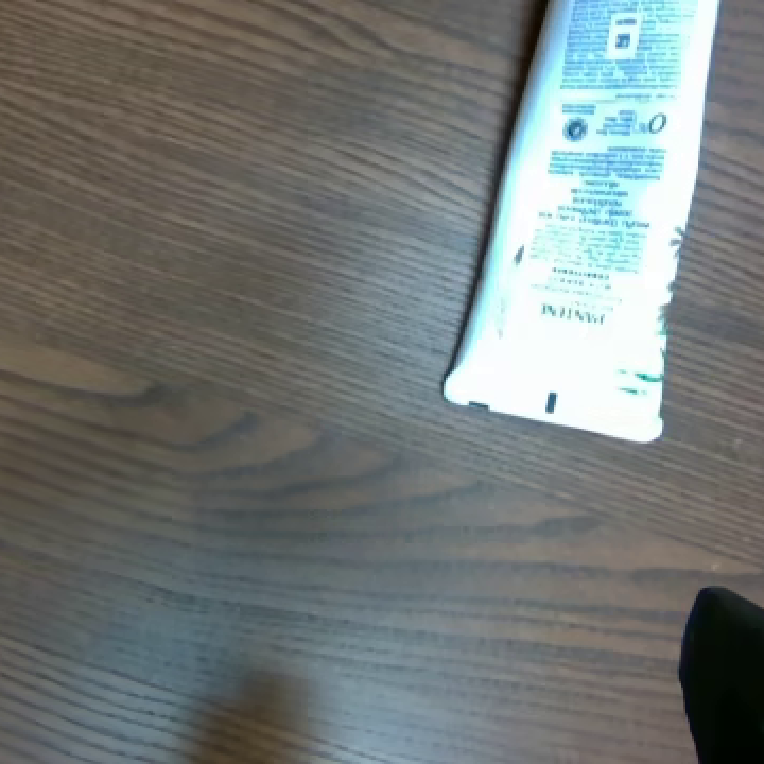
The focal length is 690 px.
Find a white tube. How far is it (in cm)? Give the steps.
Pixel: (559, 363)
Endpoints: (500, 196), (687, 222)
Span in pixels = sqrt((687 - 500)^2 + (222 - 196)^2) = 189 px
True span: about 6.2 cm
Depth = focal length * true span / span in pixels = 690 * 6.2 / 189 = 22.6 cm
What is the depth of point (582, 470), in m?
0.269
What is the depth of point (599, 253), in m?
0.231
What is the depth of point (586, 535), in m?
0.271
